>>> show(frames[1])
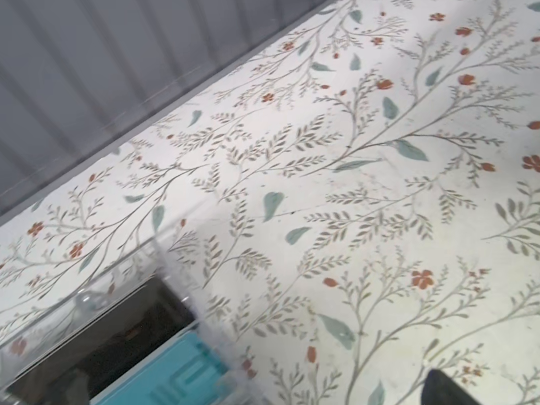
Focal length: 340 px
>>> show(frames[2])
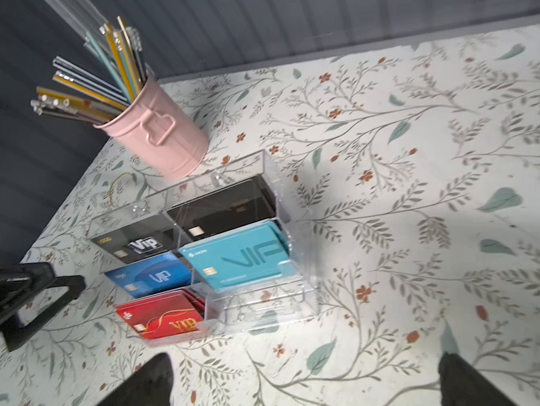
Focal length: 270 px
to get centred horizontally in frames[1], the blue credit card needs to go right.
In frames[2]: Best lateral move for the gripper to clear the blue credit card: right.
